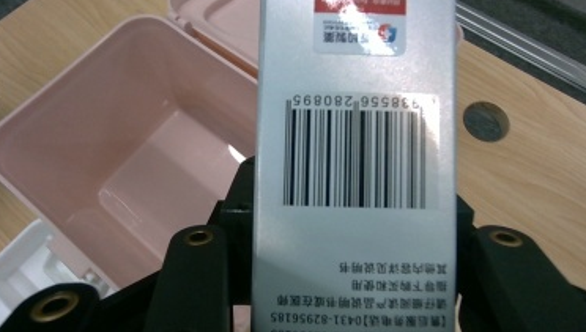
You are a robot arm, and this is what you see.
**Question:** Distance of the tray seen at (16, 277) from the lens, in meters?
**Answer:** Depth: 0.324 meters.

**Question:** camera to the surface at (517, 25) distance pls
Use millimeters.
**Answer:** 1116 millimeters, roughly.

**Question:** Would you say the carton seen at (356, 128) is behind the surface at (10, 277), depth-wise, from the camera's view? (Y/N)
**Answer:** N

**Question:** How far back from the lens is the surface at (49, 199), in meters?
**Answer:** Depth: 0.287 meters.

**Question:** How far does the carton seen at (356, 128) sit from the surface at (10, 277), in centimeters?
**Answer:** The distance is about 39.2 centimeters.

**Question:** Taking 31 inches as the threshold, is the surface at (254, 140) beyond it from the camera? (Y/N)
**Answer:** N

